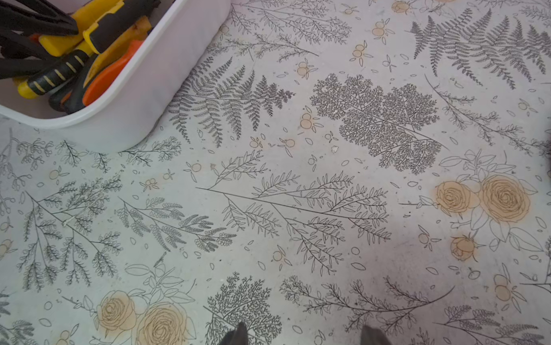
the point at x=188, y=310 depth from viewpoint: 207 mm.
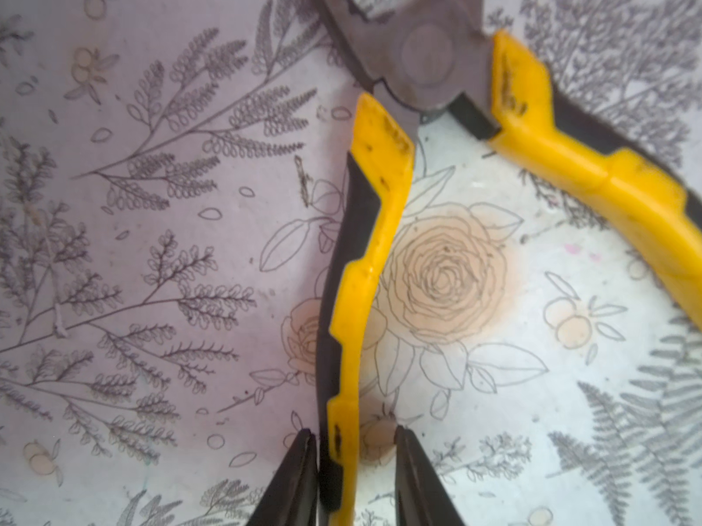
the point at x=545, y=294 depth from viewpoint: 81 mm.
